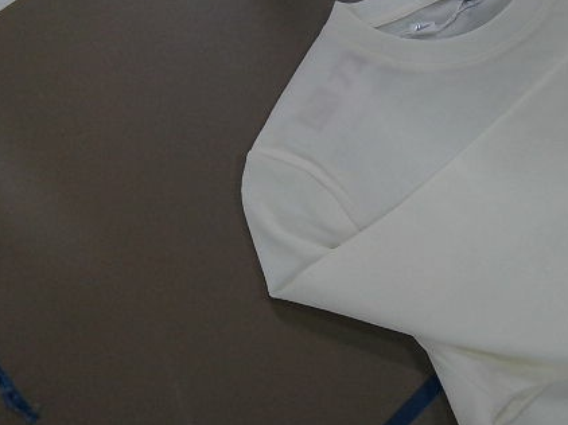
Prompt: Report the depth value at the spot at (364, 149). Measure in centimetres.
Response: 41.2

Prompt: Find the distance between the spot at (526, 109) and the spot at (207, 63). Measure in centimetres.
Response: 22.3

Prompt: How far does the camera sit from the spot at (203, 215), in centimetres?
Response: 40.7

Prompt: In terms of distance from the camera, does the spot at (123, 396) exceed the spot at (37, 116)?
Response: nope

Prompt: Find the distance between the spot at (397, 155) and the camera. Measure in centimetres.
Response: 40.9

Prompt: Camera-to-spot at (526, 109) range, in centimetres?
Response: 41.2

